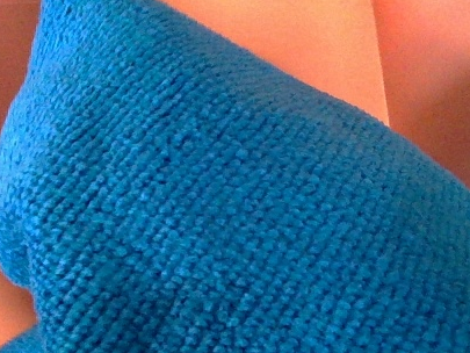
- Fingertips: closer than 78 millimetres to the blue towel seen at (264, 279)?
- yes
